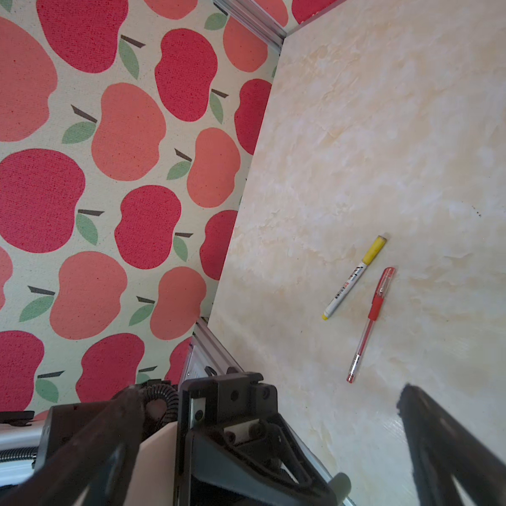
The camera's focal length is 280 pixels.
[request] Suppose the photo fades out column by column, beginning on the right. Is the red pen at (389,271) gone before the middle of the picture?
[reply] yes
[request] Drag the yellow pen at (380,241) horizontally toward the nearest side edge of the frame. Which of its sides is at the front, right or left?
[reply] right
